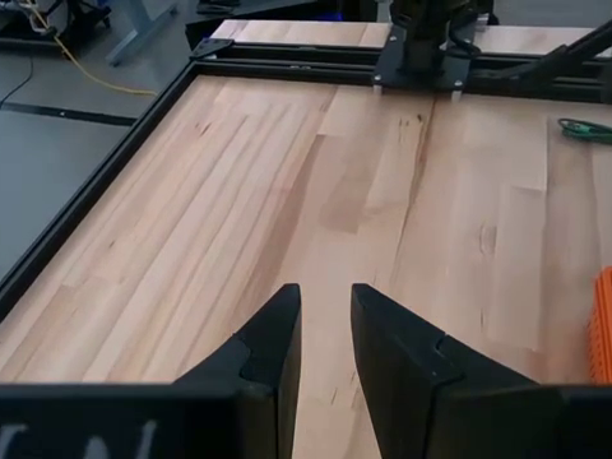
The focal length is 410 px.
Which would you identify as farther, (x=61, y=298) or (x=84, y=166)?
(x=84, y=166)

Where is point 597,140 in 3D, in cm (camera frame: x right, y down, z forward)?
(33.9, -10.3, 49.1)

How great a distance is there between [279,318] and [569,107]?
0.591 m

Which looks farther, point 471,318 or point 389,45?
point 389,45

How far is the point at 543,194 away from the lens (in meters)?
0.456

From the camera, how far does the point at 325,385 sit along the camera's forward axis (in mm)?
356

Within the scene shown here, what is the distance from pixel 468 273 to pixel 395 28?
1.408 ft

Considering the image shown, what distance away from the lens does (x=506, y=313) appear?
0.378 metres

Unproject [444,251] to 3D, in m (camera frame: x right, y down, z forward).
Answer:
(0.140, 0.023, 0.425)

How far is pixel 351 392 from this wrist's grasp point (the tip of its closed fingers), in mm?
269

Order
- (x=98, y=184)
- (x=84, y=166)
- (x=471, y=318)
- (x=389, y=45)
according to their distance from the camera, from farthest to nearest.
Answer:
(x=84, y=166) > (x=389, y=45) > (x=98, y=184) > (x=471, y=318)

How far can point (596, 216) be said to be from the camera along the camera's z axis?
0.430m

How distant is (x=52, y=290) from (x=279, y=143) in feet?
1.084

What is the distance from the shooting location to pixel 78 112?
232.9cm

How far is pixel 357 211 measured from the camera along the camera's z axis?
0.473 m

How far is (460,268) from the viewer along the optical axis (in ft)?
1.350

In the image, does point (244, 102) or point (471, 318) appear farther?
point (244, 102)

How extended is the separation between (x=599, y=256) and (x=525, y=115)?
0.218 metres

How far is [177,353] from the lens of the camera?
1.276 feet

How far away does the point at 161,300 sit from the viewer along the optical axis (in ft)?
1.404

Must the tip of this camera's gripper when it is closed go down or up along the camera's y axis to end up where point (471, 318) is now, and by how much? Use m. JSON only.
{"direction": "down", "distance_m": 0.060}

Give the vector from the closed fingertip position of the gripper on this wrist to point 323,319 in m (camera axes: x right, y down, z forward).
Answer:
(0.010, 0.066, 0.285)

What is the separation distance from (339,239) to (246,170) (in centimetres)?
16.8

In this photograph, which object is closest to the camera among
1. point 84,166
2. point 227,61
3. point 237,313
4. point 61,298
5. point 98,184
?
point 237,313

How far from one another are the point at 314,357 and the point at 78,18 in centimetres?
325.0

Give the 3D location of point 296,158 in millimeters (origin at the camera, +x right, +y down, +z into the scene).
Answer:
(-13, -92, 539)

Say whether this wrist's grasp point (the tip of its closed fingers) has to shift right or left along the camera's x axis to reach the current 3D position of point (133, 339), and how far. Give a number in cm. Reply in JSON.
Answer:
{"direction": "left", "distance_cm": 17.9}
